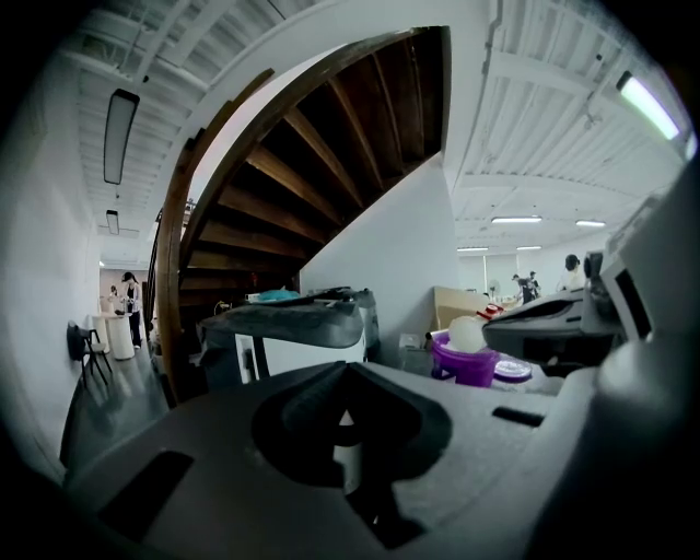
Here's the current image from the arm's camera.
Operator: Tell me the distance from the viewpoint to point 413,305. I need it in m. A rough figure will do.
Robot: 1.52 meters
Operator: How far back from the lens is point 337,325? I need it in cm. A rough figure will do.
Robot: 49 centimeters
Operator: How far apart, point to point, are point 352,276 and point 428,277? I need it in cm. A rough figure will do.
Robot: 75 centimeters
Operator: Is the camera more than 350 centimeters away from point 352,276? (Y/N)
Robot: N
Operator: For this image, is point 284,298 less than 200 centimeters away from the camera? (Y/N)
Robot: Y
